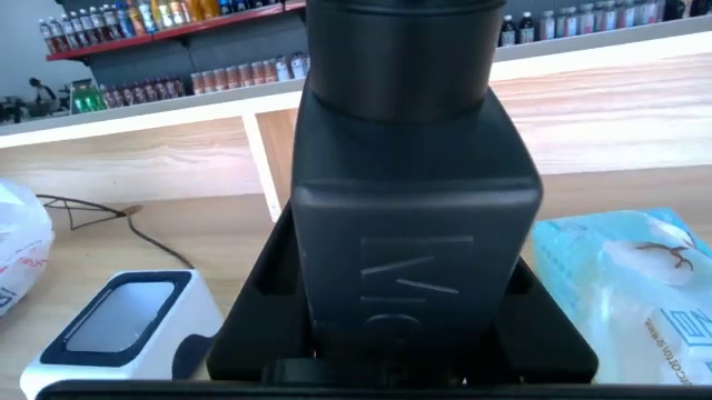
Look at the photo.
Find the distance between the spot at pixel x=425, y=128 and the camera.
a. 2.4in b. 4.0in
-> a
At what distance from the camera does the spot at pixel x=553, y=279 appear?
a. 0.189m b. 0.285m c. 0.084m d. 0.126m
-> b
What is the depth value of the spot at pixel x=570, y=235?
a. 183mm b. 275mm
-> b
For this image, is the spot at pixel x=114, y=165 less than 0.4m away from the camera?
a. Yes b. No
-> b
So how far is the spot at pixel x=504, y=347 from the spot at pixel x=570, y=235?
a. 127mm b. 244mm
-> b
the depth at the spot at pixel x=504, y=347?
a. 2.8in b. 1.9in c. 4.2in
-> a
